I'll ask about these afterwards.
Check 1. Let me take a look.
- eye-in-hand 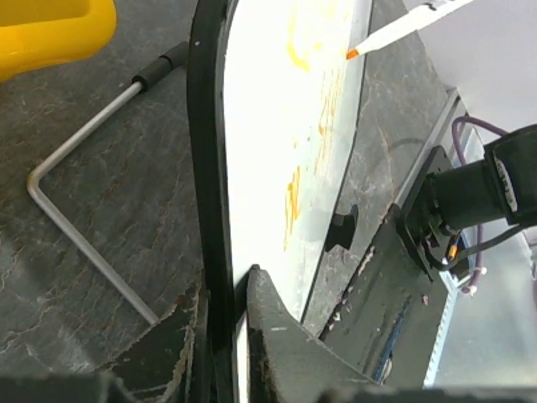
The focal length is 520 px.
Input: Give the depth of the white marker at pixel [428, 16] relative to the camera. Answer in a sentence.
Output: The range from the camera to the white marker at pixel [428, 16] is 25.2 centimetres.
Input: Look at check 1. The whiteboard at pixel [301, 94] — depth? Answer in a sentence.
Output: The whiteboard at pixel [301, 94] is at a depth of 17.2 centimetres.
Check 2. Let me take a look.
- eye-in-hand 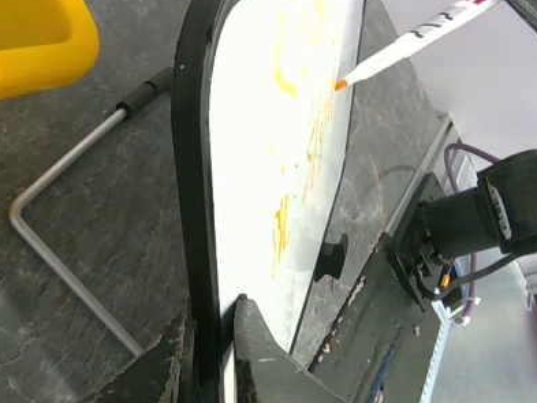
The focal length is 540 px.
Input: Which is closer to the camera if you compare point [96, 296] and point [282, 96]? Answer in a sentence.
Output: Between point [282, 96] and point [96, 296], the nearer to the camera turns out to be point [282, 96].
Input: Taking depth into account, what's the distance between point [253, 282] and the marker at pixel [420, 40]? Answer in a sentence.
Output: Point [253, 282] and the marker at pixel [420, 40] sit about 16.5 centimetres from each other.
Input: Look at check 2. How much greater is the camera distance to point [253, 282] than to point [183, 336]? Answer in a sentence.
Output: Measured from the camera, point [253, 282] sits behind point [183, 336] by 4.3 centimetres.
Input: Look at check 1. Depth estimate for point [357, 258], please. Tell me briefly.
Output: Point [357, 258] appears at a camera distance of 41.8 centimetres.
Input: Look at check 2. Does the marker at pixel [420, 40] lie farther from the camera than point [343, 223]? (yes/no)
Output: no
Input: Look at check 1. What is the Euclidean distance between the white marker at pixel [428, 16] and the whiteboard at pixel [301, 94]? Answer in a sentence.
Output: The real-world distance between the white marker at pixel [428, 16] and the whiteboard at pixel [301, 94] is approximately 11.5 centimetres.
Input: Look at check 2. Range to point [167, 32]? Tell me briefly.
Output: From the lens, point [167, 32] is about 34.0 centimetres away.
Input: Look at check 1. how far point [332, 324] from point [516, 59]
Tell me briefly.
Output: distance from point [332, 324] to point [516, 59] is roughly 56.3 centimetres
